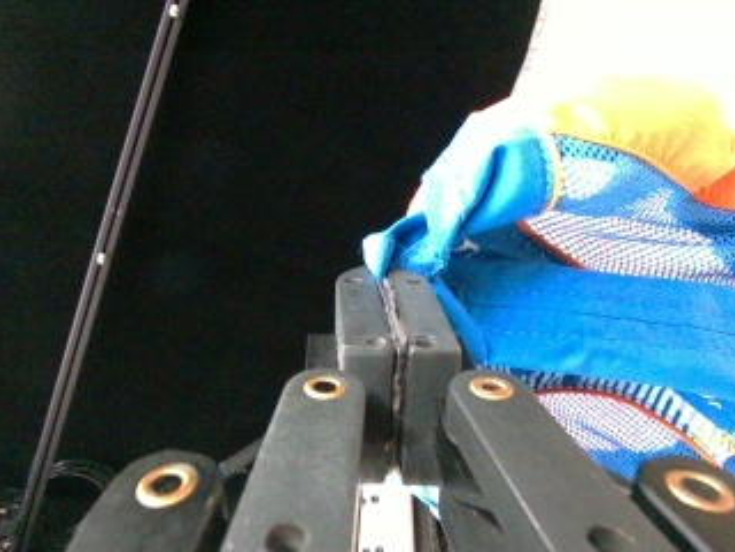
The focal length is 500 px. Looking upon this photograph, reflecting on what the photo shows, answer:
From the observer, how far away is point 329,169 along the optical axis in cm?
109.4

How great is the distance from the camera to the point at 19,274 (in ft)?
3.079

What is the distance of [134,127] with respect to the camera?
93.4 cm

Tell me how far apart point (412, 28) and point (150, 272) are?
29.71 inches

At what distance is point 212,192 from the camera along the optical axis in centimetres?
102.9

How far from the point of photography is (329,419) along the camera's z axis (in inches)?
2.56

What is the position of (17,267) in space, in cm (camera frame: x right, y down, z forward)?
(-69.2, -1.6, 93.4)

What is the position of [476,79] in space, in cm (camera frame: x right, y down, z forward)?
(24.1, -43.8, 112.8)

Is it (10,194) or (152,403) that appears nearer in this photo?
(10,194)

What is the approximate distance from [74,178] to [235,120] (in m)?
0.332

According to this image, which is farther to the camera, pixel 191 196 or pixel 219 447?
pixel 219 447

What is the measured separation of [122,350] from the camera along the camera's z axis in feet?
3.485

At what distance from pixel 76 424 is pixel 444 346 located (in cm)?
124.0

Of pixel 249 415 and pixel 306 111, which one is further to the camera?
pixel 249 415

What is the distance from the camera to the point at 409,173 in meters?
1.154

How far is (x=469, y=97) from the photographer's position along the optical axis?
1139 millimetres

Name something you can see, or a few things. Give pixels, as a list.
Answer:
- cap [655, 334]

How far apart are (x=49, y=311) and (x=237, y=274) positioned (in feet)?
1.282
